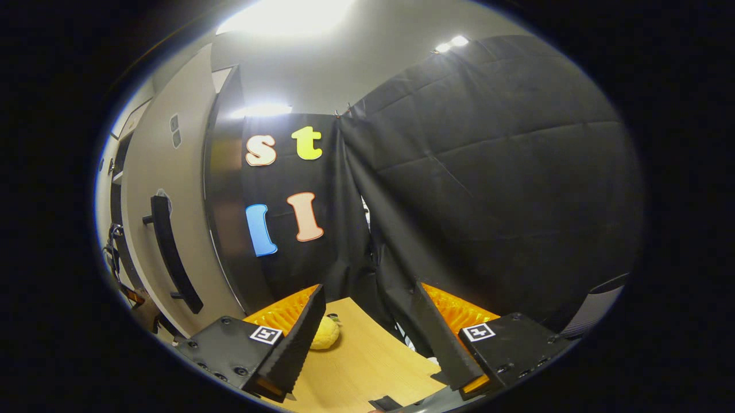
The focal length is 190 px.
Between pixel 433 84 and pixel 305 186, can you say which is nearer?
pixel 433 84

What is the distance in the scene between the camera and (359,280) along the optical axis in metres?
1.038

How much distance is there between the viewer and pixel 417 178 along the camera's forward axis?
698 millimetres

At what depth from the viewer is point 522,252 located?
397mm

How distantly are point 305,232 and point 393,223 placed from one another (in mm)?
506

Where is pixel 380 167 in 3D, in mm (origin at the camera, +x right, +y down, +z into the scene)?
(63, -240, 869)

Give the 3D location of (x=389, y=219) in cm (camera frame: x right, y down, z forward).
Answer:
(10.3, 4.8, 87.3)

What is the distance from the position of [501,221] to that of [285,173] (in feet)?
3.539

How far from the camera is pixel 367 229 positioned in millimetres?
1057

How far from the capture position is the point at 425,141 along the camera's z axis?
0.646 meters

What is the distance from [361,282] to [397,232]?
46.3cm

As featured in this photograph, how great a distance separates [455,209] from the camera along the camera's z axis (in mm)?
587

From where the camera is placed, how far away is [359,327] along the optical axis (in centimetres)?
58.2

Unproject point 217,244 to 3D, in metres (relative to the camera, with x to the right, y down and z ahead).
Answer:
(-0.297, 0.075, 0.268)

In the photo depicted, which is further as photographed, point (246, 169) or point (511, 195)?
point (246, 169)

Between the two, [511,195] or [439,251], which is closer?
[511,195]

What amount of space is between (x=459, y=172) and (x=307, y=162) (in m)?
0.890

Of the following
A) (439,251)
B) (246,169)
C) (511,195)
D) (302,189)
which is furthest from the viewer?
(302,189)

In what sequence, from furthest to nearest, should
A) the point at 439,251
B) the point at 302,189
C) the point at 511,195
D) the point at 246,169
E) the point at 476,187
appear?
the point at 302,189
the point at 246,169
the point at 439,251
the point at 476,187
the point at 511,195

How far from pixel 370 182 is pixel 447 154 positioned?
18.96 inches

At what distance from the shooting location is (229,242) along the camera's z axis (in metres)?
0.335

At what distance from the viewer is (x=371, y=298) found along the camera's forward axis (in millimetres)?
995

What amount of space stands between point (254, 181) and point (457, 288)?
3.737 feet
